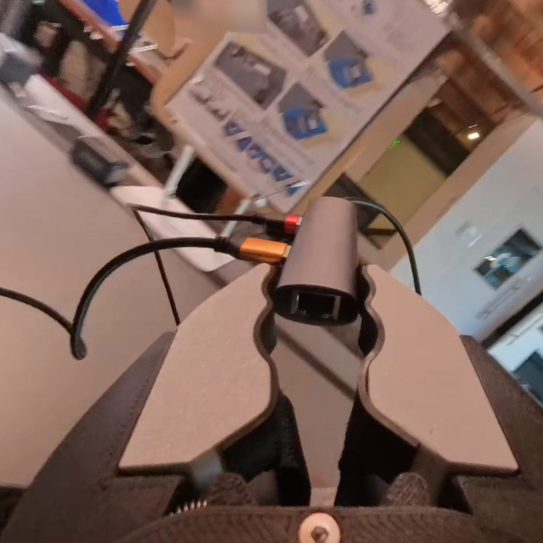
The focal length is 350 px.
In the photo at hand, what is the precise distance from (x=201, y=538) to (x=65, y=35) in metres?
2.899

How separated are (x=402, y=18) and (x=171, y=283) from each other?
0.597m

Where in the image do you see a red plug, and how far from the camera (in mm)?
(291, 224), 163 mm

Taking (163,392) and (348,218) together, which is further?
(348,218)

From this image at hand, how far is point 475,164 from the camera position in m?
4.727

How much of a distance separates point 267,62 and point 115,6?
6.317 feet

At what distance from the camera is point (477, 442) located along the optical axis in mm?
60

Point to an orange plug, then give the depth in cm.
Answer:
(263, 250), 14.4 cm

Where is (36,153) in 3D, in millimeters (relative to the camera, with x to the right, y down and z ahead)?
(-353, -177, 616)

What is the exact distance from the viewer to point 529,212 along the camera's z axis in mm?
4092

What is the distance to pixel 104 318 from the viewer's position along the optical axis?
1.405ft

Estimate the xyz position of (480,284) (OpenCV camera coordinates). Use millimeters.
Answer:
(2858, 190, 4430)

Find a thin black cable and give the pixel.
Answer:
(404,236)

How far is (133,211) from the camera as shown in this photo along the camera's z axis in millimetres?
668

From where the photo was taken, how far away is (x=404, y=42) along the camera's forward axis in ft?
2.017

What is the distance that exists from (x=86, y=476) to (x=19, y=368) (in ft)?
1.052

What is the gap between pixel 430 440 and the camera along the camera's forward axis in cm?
6.1

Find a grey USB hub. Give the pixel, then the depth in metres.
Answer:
[322, 236], 0.139 metres

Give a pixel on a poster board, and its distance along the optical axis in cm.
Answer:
[299,72], 63.5 cm

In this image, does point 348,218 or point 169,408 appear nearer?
point 169,408

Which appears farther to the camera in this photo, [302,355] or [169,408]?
[302,355]

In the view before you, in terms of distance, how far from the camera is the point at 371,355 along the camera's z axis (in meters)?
0.082
